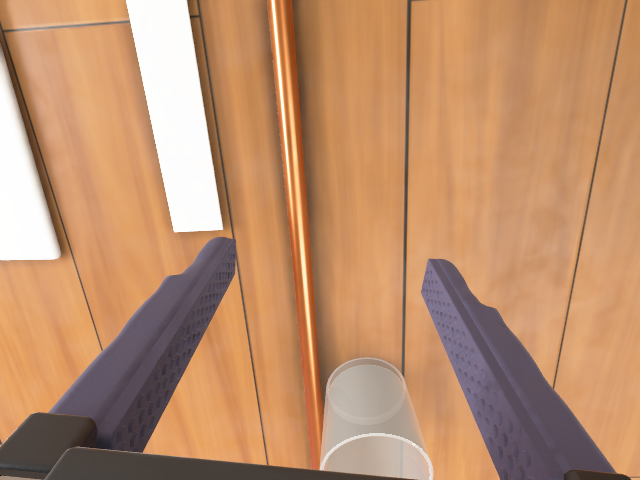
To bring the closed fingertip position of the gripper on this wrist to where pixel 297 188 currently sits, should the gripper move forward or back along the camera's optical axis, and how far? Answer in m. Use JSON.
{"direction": "forward", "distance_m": 0.121}

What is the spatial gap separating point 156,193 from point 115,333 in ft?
0.473

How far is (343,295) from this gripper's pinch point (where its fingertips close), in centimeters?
17.4

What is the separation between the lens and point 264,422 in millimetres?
391

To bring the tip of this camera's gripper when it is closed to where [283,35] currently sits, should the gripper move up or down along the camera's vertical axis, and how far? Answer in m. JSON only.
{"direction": "up", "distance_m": 0.144}

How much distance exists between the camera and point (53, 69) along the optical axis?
278 millimetres

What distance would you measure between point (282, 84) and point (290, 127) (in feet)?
0.093

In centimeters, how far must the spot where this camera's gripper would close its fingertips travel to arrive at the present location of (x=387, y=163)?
15.2

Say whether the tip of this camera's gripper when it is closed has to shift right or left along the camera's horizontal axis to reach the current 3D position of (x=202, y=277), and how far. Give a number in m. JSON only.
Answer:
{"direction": "left", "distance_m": 0.044}

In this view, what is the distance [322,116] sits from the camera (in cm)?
28.5

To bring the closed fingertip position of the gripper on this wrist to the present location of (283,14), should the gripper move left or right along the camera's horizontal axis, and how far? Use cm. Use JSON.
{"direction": "left", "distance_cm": 2.8}

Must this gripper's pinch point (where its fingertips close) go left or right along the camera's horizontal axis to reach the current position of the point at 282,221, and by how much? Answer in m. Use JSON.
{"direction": "left", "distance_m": 0.035}

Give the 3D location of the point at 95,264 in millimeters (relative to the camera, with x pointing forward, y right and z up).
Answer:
(333, -192, -21)

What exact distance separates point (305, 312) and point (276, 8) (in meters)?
0.222

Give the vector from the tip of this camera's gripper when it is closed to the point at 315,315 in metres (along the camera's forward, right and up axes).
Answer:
(0.167, -0.008, -0.054)

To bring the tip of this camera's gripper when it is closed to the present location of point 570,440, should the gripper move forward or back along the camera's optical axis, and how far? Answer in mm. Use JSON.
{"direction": "back", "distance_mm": 88}

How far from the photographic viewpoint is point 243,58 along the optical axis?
272mm

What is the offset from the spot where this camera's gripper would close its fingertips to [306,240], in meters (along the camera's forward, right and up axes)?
(0.138, -0.015, 0.011)

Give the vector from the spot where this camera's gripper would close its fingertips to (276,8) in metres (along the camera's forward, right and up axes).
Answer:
(0.079, -0.032, 0.158)

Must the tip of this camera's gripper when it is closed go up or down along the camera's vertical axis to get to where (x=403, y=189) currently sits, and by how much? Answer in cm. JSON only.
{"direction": "up", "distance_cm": 5.0}
